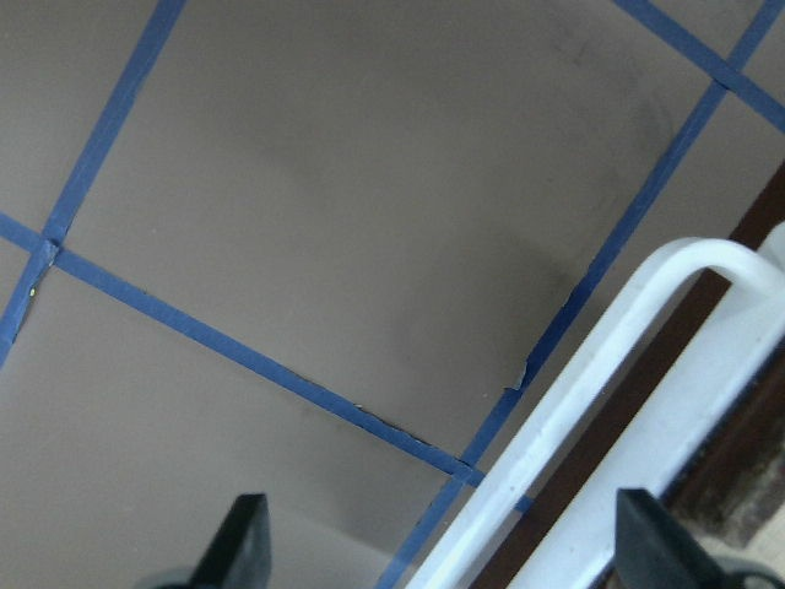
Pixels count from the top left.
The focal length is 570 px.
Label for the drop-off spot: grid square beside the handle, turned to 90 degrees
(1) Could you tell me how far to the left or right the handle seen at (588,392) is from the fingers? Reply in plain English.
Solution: Lining my fingers up with the handle seen at (588,392) takes a sideways move of 4.1 cm to the right.
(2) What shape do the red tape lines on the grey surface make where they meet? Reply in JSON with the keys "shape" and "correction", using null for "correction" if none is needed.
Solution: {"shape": "crosses, forming a grid", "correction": "The tape lines are blue, not red."}
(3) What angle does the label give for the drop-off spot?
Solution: 90 degrees
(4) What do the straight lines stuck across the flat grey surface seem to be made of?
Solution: Adhesive tape
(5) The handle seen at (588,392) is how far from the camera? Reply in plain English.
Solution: The camera is separated from the handle seen at (588,392) by 15.6 cm.
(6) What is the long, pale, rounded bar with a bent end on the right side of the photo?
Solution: A white handle
